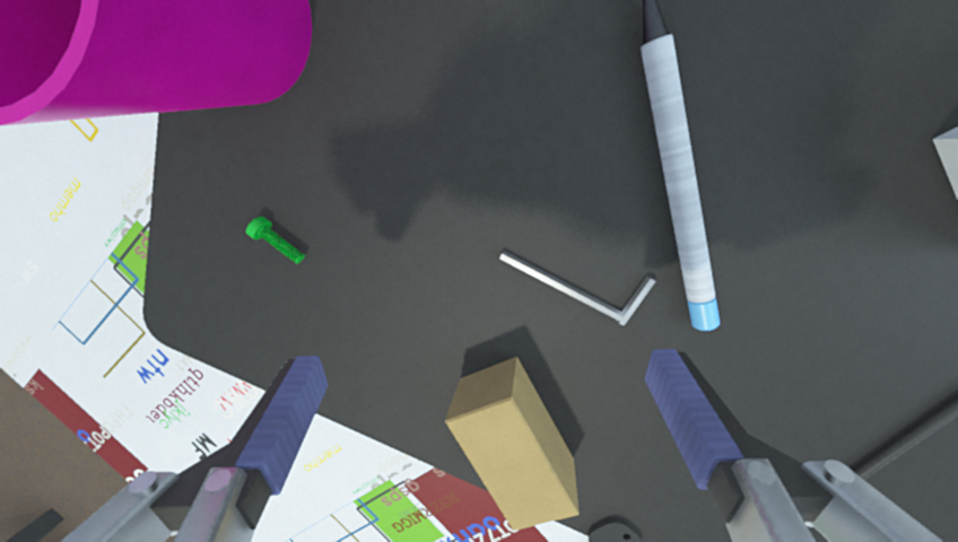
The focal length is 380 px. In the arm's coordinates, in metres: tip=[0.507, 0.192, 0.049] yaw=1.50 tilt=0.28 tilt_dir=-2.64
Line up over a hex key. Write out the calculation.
Hex key: pixel (581, 295)
Spot straight below the gripper: (502, 302)
Error right in the picture ≈ 0.031 m
Error up in the picture ≈ 0.006 m
Picture right, in the arm's axes = (cos(yaw), sin(yaw)) = (cos(1.50), sin(1.50)) = (0.071, 0.997)
Picture up, in the arm's axes = (-sin(yaw), cos(yaw)) = (-0.997, 0.071)
Move = error right × picture right + error up × picture up = 0.031 × (0.071, 0.997) + 0.006 × (-0.997, 0.071) = (-0.004, 0.031) m
Goal = tip + move = (0.507, 0.192) + (-0.004, 0.031) = (0.503, 0.223) m
Length of the move = √((-0.004)² + 0.031²) = 0.031 m
Lined up before moving (within 0.02 m)? 0.031 ≥ 0.02, so no
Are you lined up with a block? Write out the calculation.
Block: pixel (514, 445)
Spot straight below the gripper: (502, 302)
Error right in the picture ≈ 0.007 m
Error up in the picture ≈ -0.045 m
Picture right, in the arm's axes = (cos(yaw), sin(yaw)) = (cos(1.50), sin(1.50)) = (0.071, 0.997)
Picture up, in the arm's axes = (-sin(yaw), cos(yaw)) = (-0.997, 0.071)
Move = error right × picture right + error up × picture up = 0.007 × (0.071, 0.997) + (-0.045) × (-0.997, 0.071) = (0.045, 0.004) m
Goal = tip + move = (0.507, 0.192) + (0.045, 0.004) = (0.552, 0.196) m
Length of the move = √(0.045² + 0.004²) = 0.045 m
Lined up (within 0.02 m)? 0.045 ≥ 0.02, so no
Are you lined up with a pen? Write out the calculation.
Pen: pixel (678, 166)
Spot straight below the gripper: (502, 302)
Error right in the picture ≈ 0.058 m
Error up in the picture ≈ 0.054 m
Picture right, in the arm's axes = (cos(yaw), sin(yaw)) = (cos(1.50), sin(1.50)) = (0.071, 0.997)
Picture up, in the arm's axes = (-sin(yaw), cos(yaw)) = (-0.997, 0.071)
Move = error right × picture right + error up × picture up = 0.058 × (0.071, 0.997) + 0.054 × (-0.997, 0.071) = (-0.050, 0.062) m
Goal = tip + move = (0.507, 0.192) + (-0.050, 0.062) = (0.457, 0.254) m
Length of the move = √((-0.050)² + 0.062²) = 0.080 m
Lined up (within 0.02 m)? 0.080 ≥ 0.02, so no
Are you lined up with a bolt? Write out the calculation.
Bolt: pixel (271, 236)
Spot straight below the gripper: (502, 302)
Error right in the picture ≈ -0.095 m
Error up in the picture ≈ 0.028 m
Picture right, in the arm's axes = (cos(yaw), sin(yaw)) = (cos(1.50), sin(1.50)) = (0.071, 0.997)
Picture up, in the arm's axes = (-sin(yaw), cos(yaw)) = (-0.997, 0.071)
Move = error right × picture right + error up × picture up = -0.095 × (0.071, 0.997) + 0.028 × (-0.997, 0.071) = (-0.035, -0.093) m
Goal = tip + move = (0.507, 0.192) + (-0.035, -0.093) = (0.472, 0.099) m
Length of the move = √((-0.035)² + (-0.093)²) = 0.099 m
Lined up (within 0.02 m)? 0.099 ≥ 0.02, so no
